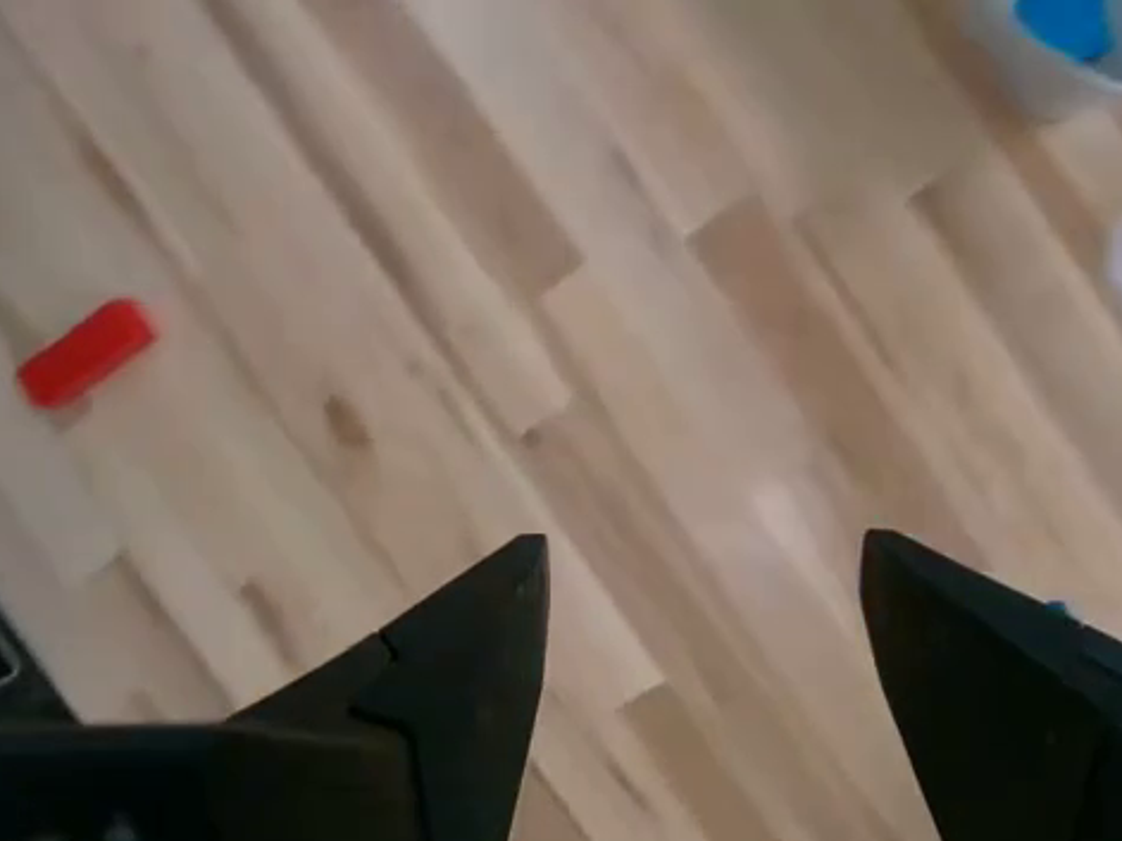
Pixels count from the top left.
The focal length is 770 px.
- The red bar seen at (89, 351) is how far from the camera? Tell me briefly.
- The estimated depth of the red bar seen at (89, 351) from the camera is 15.9 in.
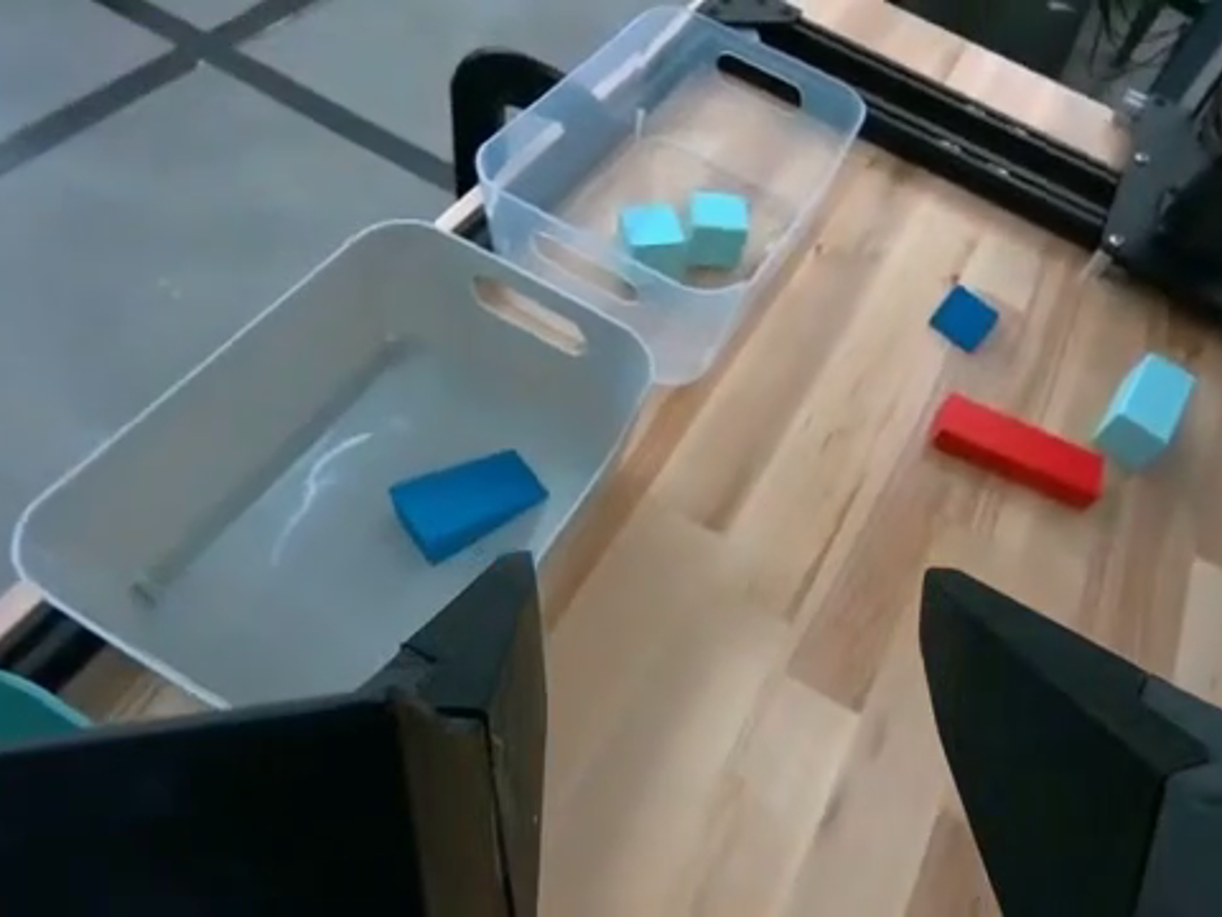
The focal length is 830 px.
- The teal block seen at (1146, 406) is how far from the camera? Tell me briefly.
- The estimated depth of the teal block seen at (1146, 406) from the camera is 17.6 in.
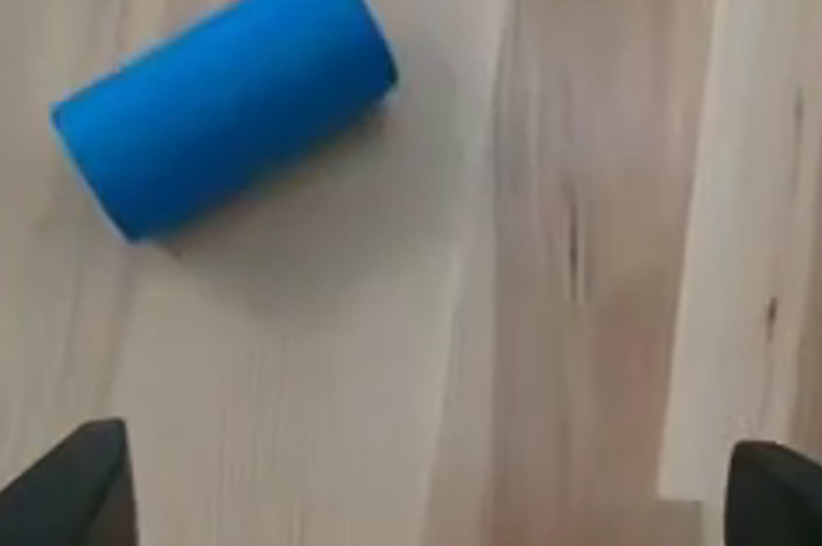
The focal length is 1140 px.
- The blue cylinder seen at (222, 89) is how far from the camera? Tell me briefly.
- The estimated depth of the blue cylinder seen at (222, 89) from the camera is 8.1 in.
